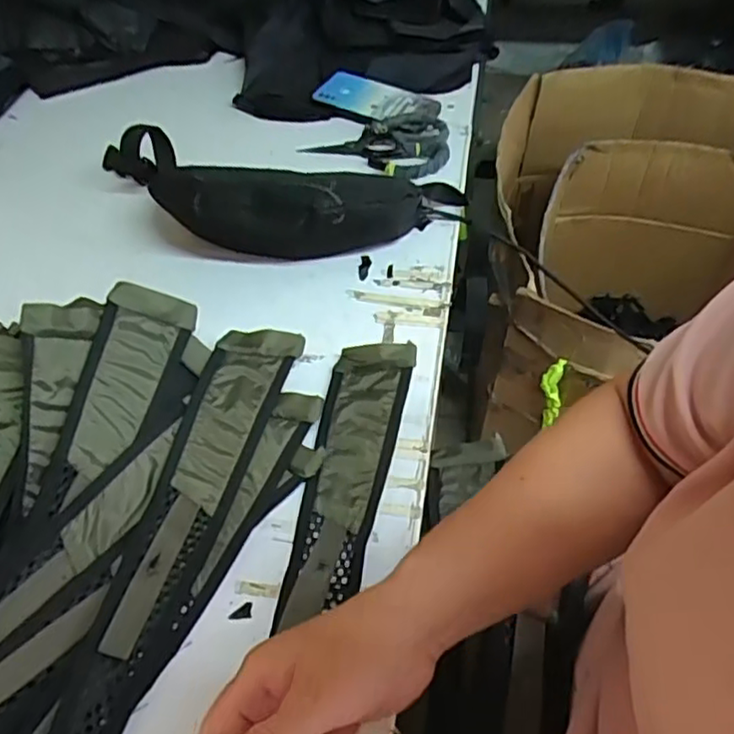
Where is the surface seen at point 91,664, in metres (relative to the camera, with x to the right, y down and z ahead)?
(-0.184, 0.199, 0.432)

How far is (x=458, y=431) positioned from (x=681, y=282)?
595mm

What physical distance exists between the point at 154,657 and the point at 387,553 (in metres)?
0.179

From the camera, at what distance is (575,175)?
3.979 ft

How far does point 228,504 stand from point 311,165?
1.593ft

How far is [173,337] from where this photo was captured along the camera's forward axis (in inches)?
22.31

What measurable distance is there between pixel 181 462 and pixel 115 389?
79 millimetres

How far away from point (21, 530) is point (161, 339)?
0.599 ft

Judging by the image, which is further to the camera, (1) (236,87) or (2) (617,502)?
(1) (236,87)

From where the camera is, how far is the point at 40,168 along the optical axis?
0.774m

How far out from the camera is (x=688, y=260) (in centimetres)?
140.2

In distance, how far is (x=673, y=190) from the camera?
1.259 metres

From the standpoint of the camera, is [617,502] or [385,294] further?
[385,294]

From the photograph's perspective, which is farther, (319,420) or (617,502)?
(319,420)

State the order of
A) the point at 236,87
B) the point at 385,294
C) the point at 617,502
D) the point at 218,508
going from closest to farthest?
the point at 617,502 → the point at 218,508 → the point at 385,294 → the point at 236,87

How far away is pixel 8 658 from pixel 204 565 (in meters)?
0.135

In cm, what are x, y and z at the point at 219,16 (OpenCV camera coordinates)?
(-21.1, -50.2, 92.8)

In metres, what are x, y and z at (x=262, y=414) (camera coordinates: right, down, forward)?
(-0.089, 0.041, 0.554)

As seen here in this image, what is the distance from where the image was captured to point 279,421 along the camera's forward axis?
1.802ft

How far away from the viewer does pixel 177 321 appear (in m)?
0.571

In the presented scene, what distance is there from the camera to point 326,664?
304 millimetres

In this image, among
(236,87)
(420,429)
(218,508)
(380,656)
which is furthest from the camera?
(236,87)

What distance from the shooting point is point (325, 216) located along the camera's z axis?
0.616m
